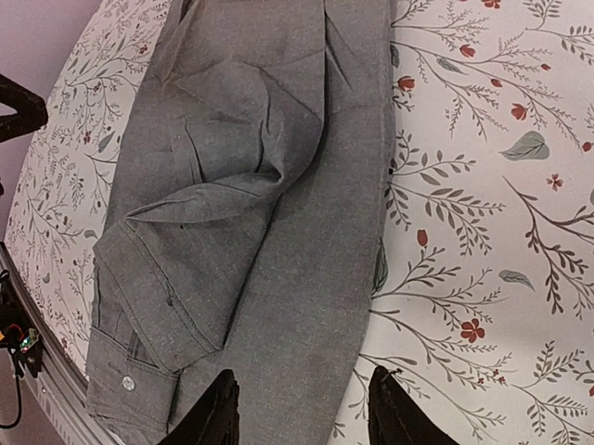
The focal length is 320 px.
The actual distance between the spot at (x=209, y=95) and the spot at (x=435, y=329) is close to 226 mm.
The photo places the spot at (x=507, y=274) at a depth of 151 mm.
The spot at (x=305, y=352) sits 177 mm from the camera.
The spot at (x=395, y=228) appears at a camera distance of 180 mm.
In this photo, of the spot at (x=209, y=95) and the spot at (x=80, y=235), the more distant one is the spot at (x=80, y=235).
By my estimate, the spot at (x=316, y=57) is 190 mm from the camera.
The camera sees the spot at (x=435, y=329) at a depth of 162 mm.
